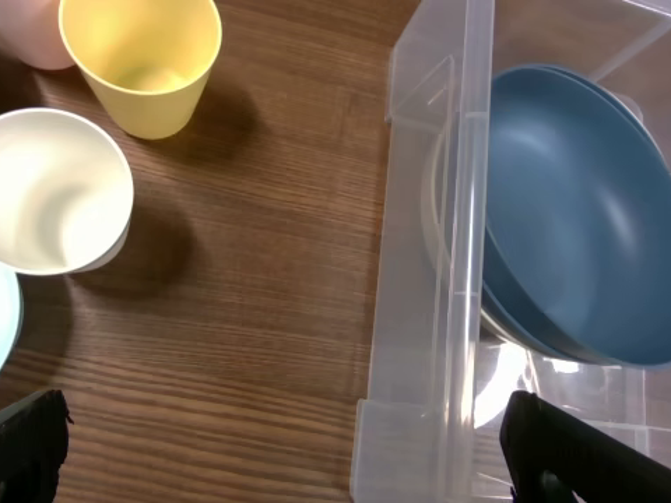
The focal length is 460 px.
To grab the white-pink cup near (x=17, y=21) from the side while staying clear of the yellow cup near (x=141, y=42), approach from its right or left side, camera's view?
left
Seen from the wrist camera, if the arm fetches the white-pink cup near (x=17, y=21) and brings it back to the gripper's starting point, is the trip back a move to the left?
no
